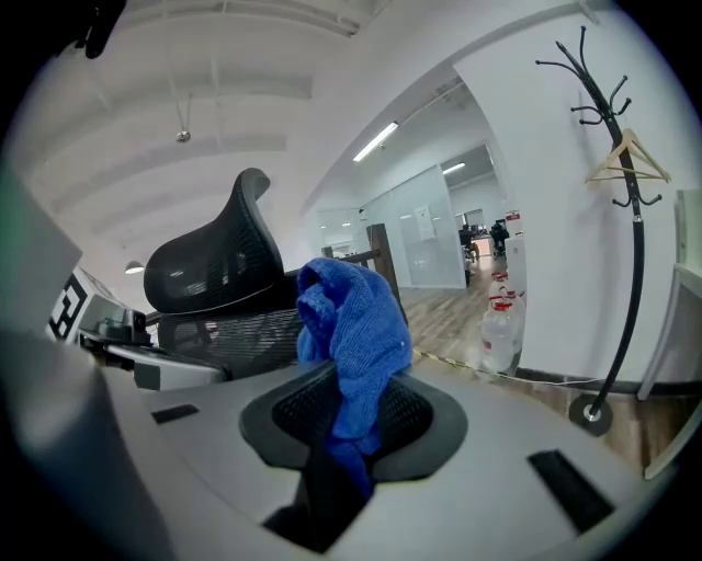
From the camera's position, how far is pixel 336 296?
9.9cm

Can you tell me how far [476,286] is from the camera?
8.852 feet

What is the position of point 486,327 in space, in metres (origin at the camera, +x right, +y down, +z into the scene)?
(0.936, 0.350, 0.981)

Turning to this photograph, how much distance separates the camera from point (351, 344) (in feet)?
0.273

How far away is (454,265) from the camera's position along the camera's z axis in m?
2.878

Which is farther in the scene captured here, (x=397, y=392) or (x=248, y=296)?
(x=248, y=296)

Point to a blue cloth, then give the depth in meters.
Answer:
(354, 319), 0.090 meters

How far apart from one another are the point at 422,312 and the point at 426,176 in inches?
100.96

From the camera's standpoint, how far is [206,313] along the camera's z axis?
0.679 feet

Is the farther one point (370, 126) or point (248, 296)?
point (370, 126)

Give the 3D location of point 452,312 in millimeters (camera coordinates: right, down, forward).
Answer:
(1318, 472, 2045)

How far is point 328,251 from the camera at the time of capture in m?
2.811

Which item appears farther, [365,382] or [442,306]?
[442,306]

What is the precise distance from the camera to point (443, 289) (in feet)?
10.097

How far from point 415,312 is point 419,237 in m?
1.750

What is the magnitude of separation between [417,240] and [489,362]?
2.870 meters

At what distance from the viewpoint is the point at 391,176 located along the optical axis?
3.343 m

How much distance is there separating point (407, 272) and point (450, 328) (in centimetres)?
227.4
